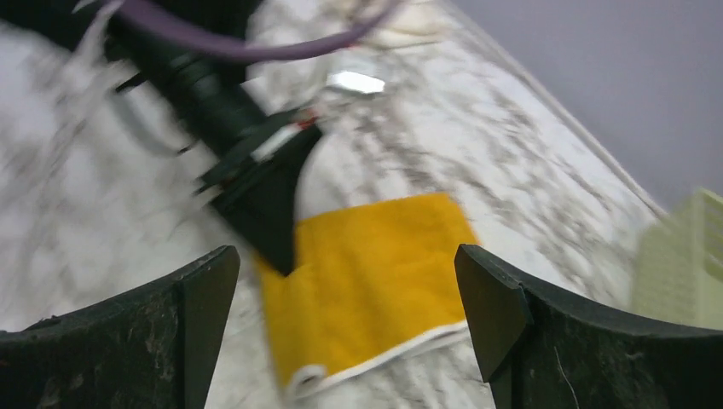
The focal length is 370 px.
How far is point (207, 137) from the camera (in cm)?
24.6
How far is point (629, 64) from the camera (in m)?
0.504
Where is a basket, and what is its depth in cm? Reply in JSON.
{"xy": [679, 277], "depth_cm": 34.0}
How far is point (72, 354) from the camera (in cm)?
6.3
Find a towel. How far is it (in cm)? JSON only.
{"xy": [362, 308], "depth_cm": 29.5}
